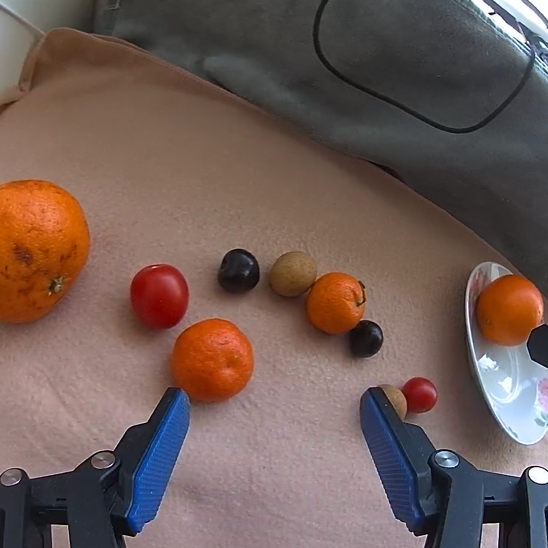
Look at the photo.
the large orange at (213, 356) width = 4.0 cm.
3D dist the cherry tomato at (158, 289) to the peach cloth at (276, 546) = 14.9 cm.
the peach cloth at (276, 546) range from camera = 14.8 cm.
